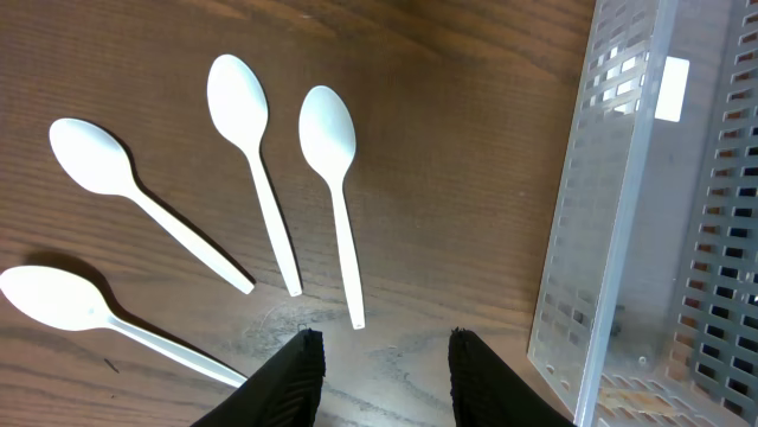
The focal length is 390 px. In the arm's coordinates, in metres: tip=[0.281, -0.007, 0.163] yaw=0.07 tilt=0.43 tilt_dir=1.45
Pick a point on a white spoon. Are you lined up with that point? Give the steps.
White spoon: at (327, 132)
Going straight down, the gripper lands at: (357, 253)
Error right in the image ≈ -0.021 m
Error up in the image ≈ 0.084 m
Image right, in the arm's axes = (cos(yaw), sin(yaw)) = (cos(0.07), sin(0.07)) = (0.998, 0.070)
Image up, in the arm's axes = (-sin(yaw), cos(yaw)) = (-0.070, 0.998)
Move = error right * image right + error up * image up = -0.021 * (0.998, 0.070) + 0.084 * (-0.070, 0.998) = (-0.027, 0.082) m
Goal = tip + move = (0.281, -0.007) + (-0.027, 0.082) = (0.254, 0.075) m
Distance to move = sqrt((-0.027)^2 + 0.082^2) = 0.086 m
Lined up (within 0.02 m)? 0.086 >= 0.02, so no
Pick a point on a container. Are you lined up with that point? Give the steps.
Container: at (643, 343)
Going straight down, the gripper lands at: (357, 253)
Error right in the image ≈ 0.218 m
Error up in the image ≈ -0.069 m
Image right, in the arm's axes = (cos(yaw), sin(yaw)) = (cos(0.07), sin(0.07)) = (0.998, 0.070)
Image up, in the arm's axes = (-sin(yaw), cos(yaw)) = (-0.070, 0.998)
Move = error right * image right + error up * image up = 0.218 * (0.998, 0.070) + (-0.069) * (-0.070, 0.998) = (0.222, -0.054) m
Goal = tip + move = (0.281, -0.007) + (0.222, -0.054) = (0.503, -0.061) m
Distance to move = sqrt(0.222^2 + (-0.054)^2) = 0.228 m
Lined up (within 0.02 m)? 0.228 >= 0.02, so no
